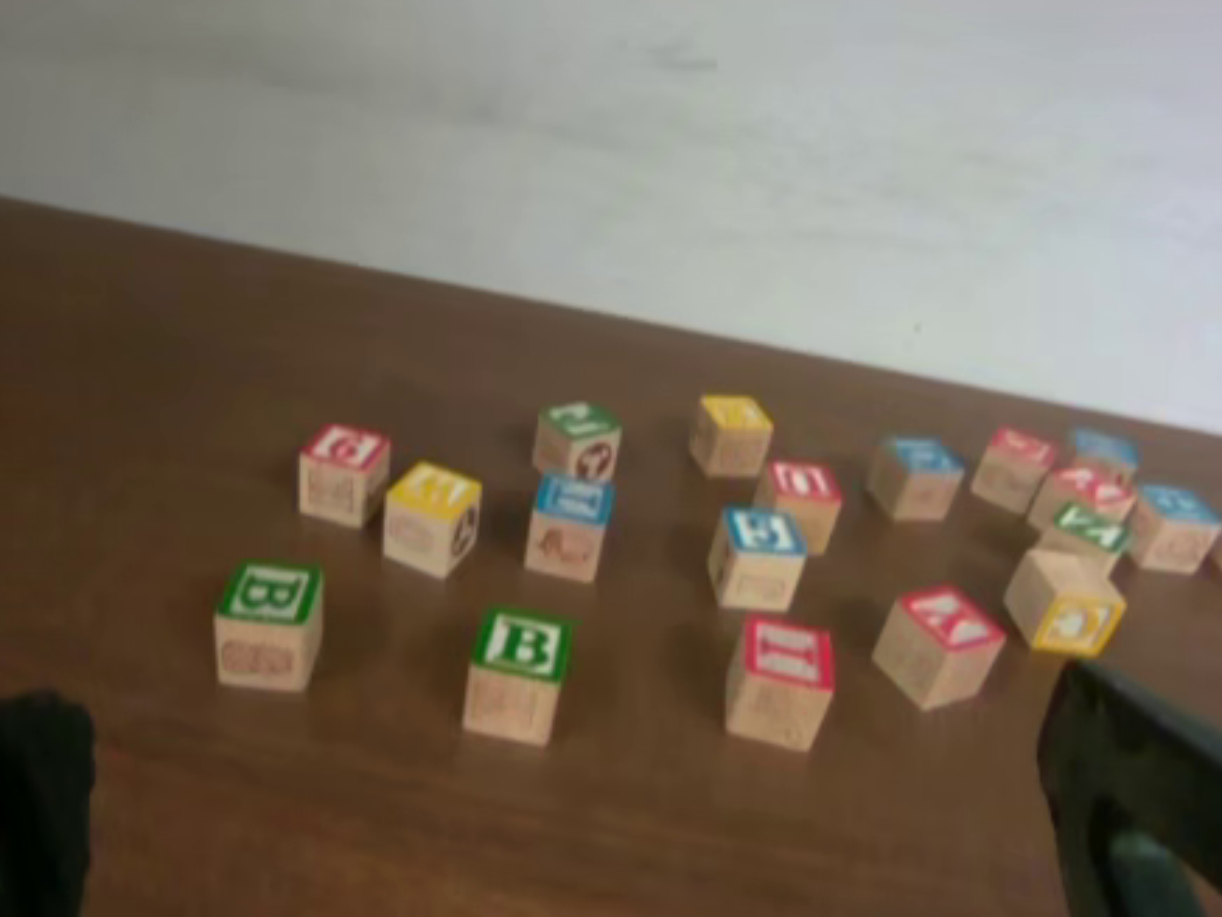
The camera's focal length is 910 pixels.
### If the robot clears objects from left to right in the image, which does it pick first, the yellow block at [435, 492] or the cube at [940, 640]?
The yellow block

### Counting pixel columns from the left edge, does the yellow block at [435, 492] sit in a lower-numbered column than the cube at [940, 640]?
Yes

